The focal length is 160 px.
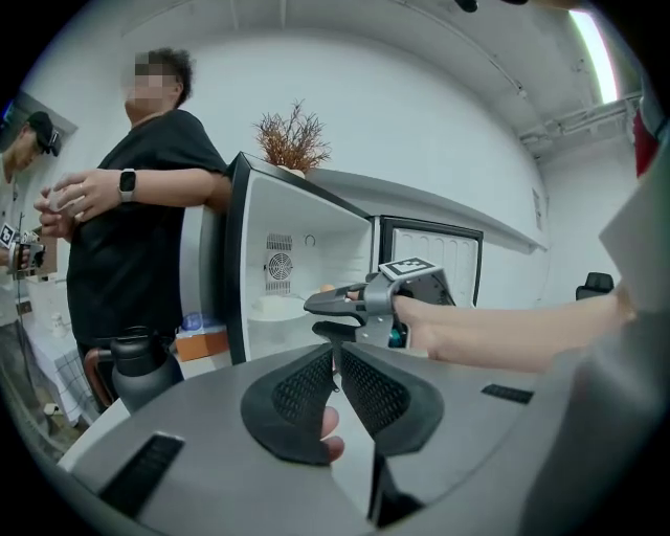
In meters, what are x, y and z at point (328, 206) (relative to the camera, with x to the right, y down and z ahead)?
(-0.018, -0.129, 0.331)

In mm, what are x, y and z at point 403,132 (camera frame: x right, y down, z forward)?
(371, -739, 679)

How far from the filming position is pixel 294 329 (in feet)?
1.74

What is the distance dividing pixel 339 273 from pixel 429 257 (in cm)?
30.8

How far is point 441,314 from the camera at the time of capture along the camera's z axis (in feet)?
0.43

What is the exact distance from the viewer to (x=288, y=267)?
48.7 centimetres

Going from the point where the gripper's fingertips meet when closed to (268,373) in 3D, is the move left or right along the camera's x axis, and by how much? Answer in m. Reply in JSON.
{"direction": "left", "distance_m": 0.042}

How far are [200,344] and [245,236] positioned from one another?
18.39 inches

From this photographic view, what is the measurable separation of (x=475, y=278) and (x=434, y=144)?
0.82 m

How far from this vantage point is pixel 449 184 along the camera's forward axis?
755 millimetres

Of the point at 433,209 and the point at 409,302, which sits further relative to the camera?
the point at 433,209

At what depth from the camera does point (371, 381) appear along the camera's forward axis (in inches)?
2.88

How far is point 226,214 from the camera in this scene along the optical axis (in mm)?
179

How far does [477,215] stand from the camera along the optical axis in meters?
0.90

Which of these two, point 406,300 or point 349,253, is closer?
point 406,300

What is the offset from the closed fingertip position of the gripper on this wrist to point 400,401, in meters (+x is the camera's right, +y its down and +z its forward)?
(0.020, 0.006, -0.056)

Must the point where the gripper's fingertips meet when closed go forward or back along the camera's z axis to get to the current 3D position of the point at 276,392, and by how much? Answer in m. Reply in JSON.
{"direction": "back", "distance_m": 0.055}

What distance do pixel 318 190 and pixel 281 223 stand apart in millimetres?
193

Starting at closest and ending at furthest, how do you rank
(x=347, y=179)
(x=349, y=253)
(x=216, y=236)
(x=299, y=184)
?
1. (x=216, y=236)
2. (x=299, y=184)
3. (x=349, y=253)
4. (x=347, y=179)

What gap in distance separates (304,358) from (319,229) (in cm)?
48.9

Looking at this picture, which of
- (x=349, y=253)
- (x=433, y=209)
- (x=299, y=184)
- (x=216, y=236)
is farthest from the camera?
(x=433, y=209)

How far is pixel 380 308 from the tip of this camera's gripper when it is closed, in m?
0.06

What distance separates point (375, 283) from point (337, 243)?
392 millimetres

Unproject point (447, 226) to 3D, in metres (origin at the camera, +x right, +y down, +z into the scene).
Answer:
(0.372, -0.132, 0.458)

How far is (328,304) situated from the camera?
21.0 centimetres

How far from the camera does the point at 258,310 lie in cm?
28.4

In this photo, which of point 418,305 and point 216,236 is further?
point 216,236
